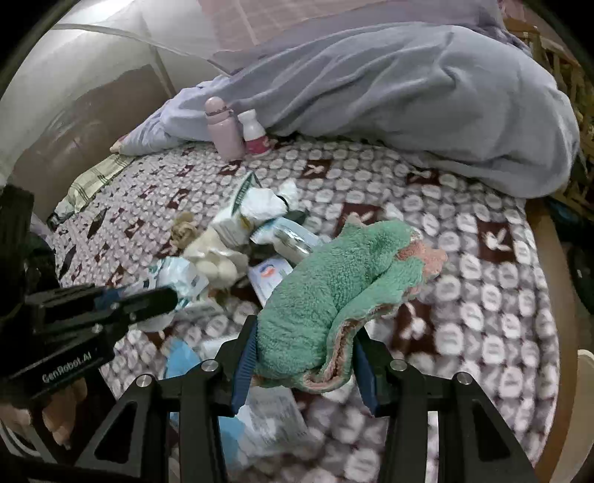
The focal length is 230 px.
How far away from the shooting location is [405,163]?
0.302m

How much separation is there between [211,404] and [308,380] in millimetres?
44

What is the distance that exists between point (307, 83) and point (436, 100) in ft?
0.742

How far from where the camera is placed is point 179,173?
54.4 centimetres

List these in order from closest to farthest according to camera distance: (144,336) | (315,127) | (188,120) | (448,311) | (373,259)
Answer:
1. (373,259)
2. (448,311)
3. (144,336)
4. (315,127)
5. (188,120)

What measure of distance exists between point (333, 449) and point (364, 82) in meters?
0.412

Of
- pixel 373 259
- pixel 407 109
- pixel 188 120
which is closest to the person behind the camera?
pixel 373 259

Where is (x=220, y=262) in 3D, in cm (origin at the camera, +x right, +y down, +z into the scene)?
(-7.6, -0.1, 21.2)

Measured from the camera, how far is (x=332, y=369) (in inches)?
3.46

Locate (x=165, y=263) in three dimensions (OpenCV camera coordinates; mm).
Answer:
(-99, 0, 149)

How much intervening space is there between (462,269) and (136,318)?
27.2cm

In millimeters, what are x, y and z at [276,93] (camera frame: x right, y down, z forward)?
(-44, -325, 349)

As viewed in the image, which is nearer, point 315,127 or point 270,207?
point 270,207

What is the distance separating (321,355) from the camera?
93 mm

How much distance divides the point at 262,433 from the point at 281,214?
24.1 cm

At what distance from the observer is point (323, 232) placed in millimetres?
283

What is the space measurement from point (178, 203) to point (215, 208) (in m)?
0.124

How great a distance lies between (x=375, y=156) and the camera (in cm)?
33.5

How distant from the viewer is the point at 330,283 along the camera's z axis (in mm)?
106

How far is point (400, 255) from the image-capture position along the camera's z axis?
109 millimetres

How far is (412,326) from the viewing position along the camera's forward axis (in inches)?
6.83

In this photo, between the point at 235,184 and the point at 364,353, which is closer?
the point at 364,353

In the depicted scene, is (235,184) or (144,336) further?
(235,184)
